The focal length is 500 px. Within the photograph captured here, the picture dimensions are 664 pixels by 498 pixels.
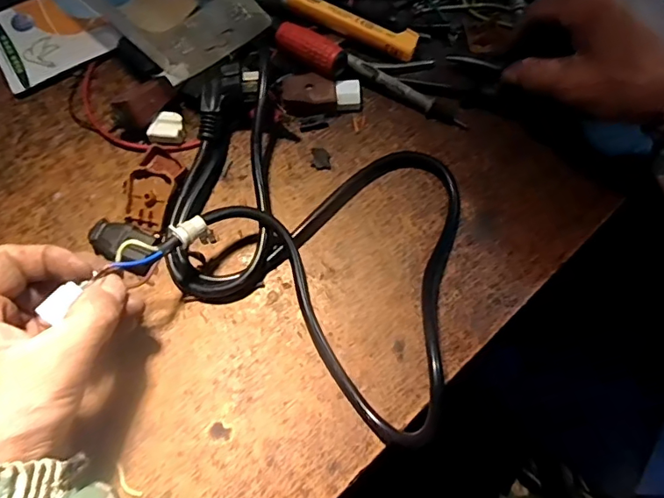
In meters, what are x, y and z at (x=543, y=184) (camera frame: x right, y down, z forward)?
(0.152, -0.046, 0.361)

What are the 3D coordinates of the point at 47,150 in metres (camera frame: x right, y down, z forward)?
(-0.213, -0.074, 0.380)

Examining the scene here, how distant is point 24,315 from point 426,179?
0.269 meters

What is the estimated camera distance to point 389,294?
33.5 cm

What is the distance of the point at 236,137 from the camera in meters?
0.381

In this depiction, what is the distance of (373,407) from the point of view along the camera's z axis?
30.7 cm

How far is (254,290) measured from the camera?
0.342 meters

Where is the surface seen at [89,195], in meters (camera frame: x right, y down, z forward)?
(-0.175, -0.038, 0.366)

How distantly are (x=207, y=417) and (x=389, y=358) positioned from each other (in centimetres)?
11.8

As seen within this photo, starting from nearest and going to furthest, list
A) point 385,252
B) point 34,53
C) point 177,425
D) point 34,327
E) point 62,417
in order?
point 62,417 < point 34,327 < point 177,425 < point 385,252 < point 34,53

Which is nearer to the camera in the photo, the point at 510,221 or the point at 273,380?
the point at 273,380

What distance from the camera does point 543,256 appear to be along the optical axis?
1.137 ft

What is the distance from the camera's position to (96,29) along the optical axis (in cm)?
41.5

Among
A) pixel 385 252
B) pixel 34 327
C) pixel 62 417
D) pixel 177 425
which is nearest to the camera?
pixel 62 417

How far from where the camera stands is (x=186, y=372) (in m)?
0.318

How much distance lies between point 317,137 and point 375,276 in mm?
119

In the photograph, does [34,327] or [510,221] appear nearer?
[34,327]

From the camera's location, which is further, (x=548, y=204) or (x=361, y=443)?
(x=548, y=204)

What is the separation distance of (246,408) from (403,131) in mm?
227

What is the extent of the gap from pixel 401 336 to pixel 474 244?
8.5 cm

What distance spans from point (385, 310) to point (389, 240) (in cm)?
5.1

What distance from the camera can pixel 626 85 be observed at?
28.6 cm

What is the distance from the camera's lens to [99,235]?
0.338 metres
